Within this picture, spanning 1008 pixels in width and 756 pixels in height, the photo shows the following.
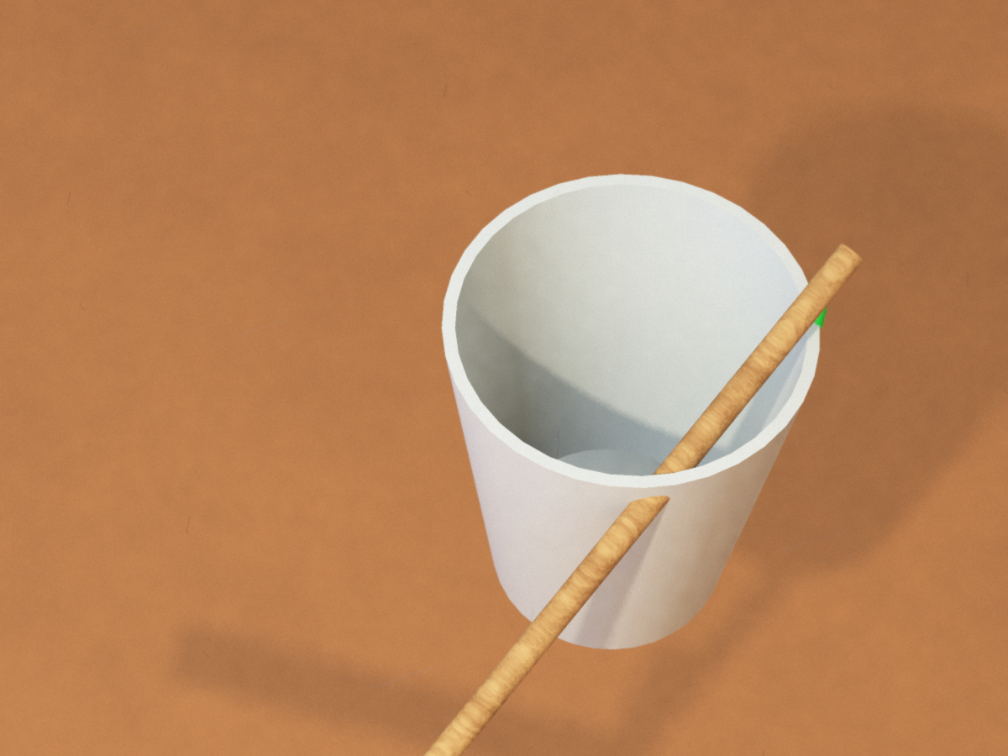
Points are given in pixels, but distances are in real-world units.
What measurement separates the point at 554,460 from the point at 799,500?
1.630 feet

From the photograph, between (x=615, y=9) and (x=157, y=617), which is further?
(x=615, y=9)

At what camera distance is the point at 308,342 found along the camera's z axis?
43.12 inches

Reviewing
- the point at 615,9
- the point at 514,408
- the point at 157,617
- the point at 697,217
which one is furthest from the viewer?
the point at 615,9

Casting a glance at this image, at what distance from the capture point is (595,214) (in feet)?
2.046

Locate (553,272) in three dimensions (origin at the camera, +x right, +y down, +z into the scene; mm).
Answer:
(12, -26, 634)

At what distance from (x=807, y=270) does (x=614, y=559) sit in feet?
1.845

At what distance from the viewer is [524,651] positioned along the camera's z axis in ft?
1.882

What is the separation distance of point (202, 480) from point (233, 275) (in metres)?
0.103

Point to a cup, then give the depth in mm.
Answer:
(613,387), 674 mm

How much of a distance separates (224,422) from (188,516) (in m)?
0.046

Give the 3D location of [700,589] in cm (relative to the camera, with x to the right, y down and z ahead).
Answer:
(4.9, 5.3, 64.9)

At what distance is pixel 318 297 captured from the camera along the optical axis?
1108 mm

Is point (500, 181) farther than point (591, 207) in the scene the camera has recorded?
Yes

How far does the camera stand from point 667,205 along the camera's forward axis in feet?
2.034

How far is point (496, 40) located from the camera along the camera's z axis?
1188 millimetres

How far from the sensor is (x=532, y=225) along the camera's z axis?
2.026 ft

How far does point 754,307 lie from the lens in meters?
0.624
